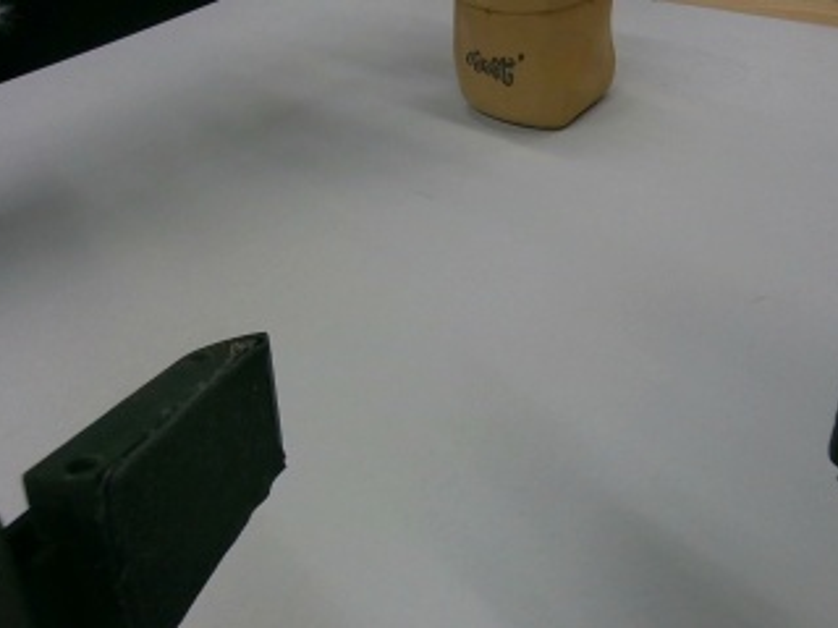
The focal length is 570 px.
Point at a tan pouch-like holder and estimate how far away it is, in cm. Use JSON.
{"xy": [532, 45], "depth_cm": 26.2}
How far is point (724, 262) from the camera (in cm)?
20.8
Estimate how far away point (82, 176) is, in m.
0.335
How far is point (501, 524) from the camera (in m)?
0.152
